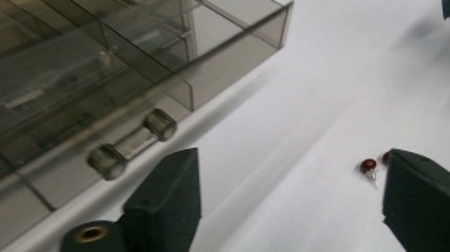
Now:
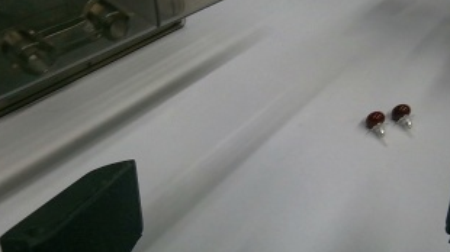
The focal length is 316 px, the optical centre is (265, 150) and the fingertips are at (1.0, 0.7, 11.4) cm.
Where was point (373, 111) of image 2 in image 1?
[367, 158]
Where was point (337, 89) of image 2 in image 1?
[335, 133]
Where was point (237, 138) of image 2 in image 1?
[251, 184]
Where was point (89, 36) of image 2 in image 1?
[148, 142]
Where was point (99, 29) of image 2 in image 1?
[154, 134]
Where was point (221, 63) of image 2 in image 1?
[234, 107]
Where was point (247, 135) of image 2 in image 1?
[259, 181]
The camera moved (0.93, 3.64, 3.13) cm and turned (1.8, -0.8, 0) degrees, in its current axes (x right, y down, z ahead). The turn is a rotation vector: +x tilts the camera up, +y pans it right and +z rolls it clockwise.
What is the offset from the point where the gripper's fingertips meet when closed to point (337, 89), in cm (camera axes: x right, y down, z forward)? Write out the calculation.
Same point in image 1: (335, 133)
Lens distortion: small
Without the rotation = (335, 133) rotated by (-1.8, 0.8, 0) degrees = (340, 143)
Disparity in y = 143 − 89 = 54 px
Pixels from centre = 143 − 150 = -7 px
Depth = (focal length × move down − pixels from centre × move ahead) / disparity = (316 × 3.64 − (-7) × 3.13) / 54 = (1150.24 − (-21.91)) / 54 = 1172.15 / 54 = 21.7 cm
Right of the camera = (x − centre x) × depth / focal length = (337 − 265) × 21.7 / 316 = 4.9 cm
Down from the camera = (y − centre y) × depth / focal length = (89 − 150) × 21.7 / 316 = -4.2 cm
Offset = (right, down, depth) − fingertips = (4.9, -4.2, 21.7) − (1.0, 0.7, 11.4) = (3.9, -4.9, 10.3) cm
Between the fingers? no
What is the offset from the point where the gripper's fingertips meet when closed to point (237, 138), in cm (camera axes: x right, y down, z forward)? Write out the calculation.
Same point in image 1: (251, 184)
Lens distortion: small
Without the rotation = (251, 184) rotated by (-1.8, 0.8, 0) degrees = (255, 194)
Disparity in y = 194 − 138 = 56 px
Pixels from centre = 194 − 150 = 44 px
Depth = (focal length × move down − pixels from centre × move ahead) / disparity = (316 × 3.64 − 44 × 3.13) / 56 = (1150.24 − 137.72) / 56 = 1012.52 / 56 = 18.1 cm
Right of the camera = (x − centre x) × depth / focal length = (237 − 265) × 18.1 / 316 = -1.6 cm
Down from the camera = (y − centre y) × depth / focal length = (138 − 150) × 18.1 / 316 = -0.7 cm
Offset = (right, down, depth) − fingertips = (-1.6, -0.7, 18.1) − (1.0, 0.7, 11.4) = (-2.6, -1.4, 6.7) cm
Between the fingers? no
